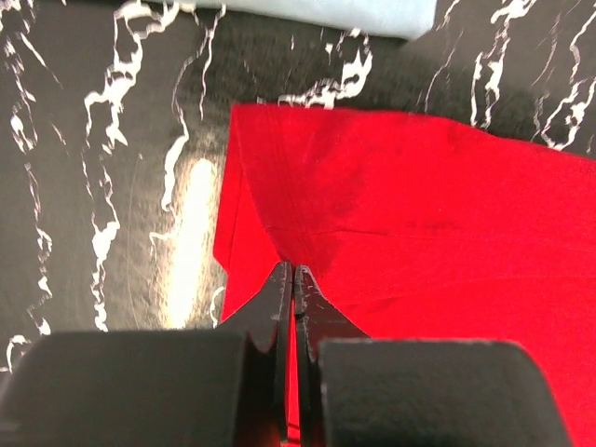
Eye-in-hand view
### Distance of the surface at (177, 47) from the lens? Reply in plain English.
Seen from the camera, the surface at (177, 47) lies at a depth of 21.3 centimeters.

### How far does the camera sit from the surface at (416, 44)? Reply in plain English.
The surface at (416, 44) appears at a camera distance of 22.3 centimeters.

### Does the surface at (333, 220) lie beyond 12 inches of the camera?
No

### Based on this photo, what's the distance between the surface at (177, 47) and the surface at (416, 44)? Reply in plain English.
The direct distance between the surface at (177, 47) and the surface at (416, 44) works out to 14.5 centimeters.

